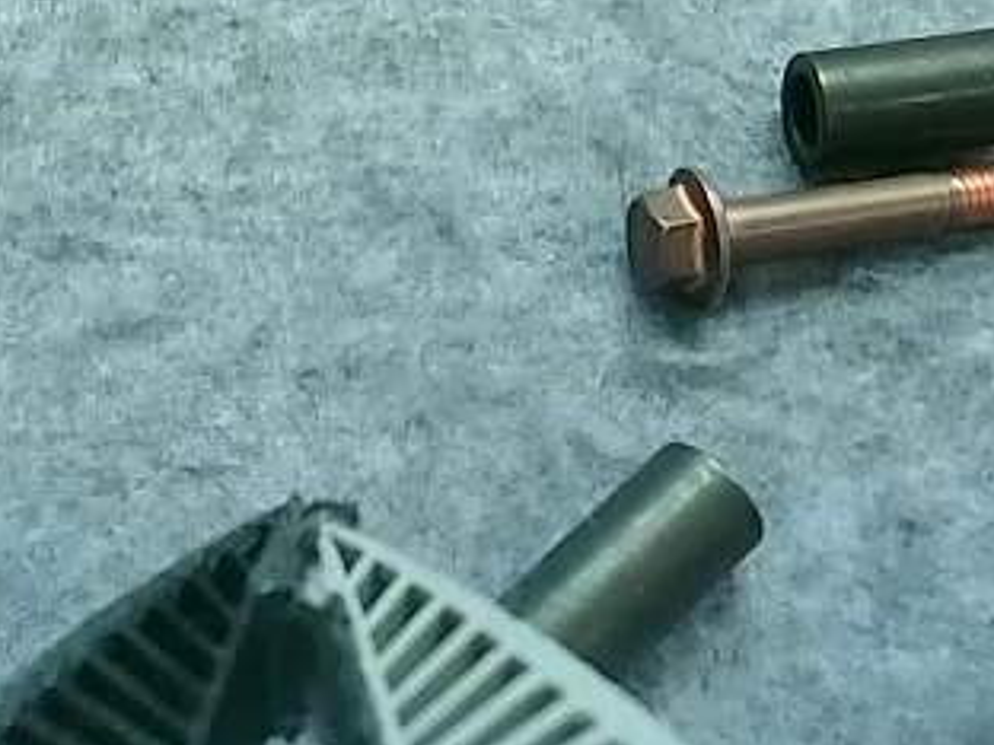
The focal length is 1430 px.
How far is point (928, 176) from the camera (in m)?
0.213
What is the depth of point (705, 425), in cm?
20.6
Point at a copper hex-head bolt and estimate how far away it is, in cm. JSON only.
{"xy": [868, 208], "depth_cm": 21.1}
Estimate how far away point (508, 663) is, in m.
0.106
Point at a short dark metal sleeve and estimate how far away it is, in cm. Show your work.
Pixel: (645, 549)
Edges: (593, 514), (682, 610)
Size in pixels = √((682 − 593)² + (610 − 514)²) = 131 px
Actual size ≈ 1.6 cm
Distance = focal length × actual size / size in pixels = 1430 × 1.6 / 131 = 17.5 cm
